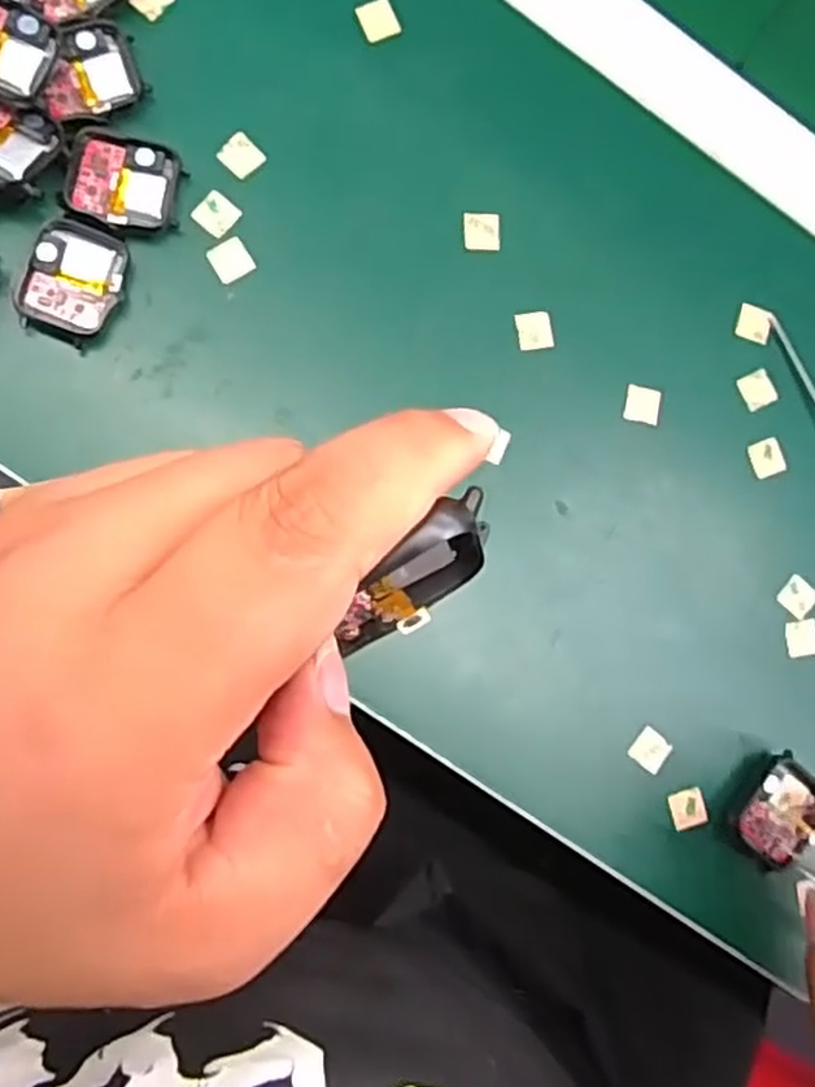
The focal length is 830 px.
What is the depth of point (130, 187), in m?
0.333
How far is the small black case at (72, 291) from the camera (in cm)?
33.5
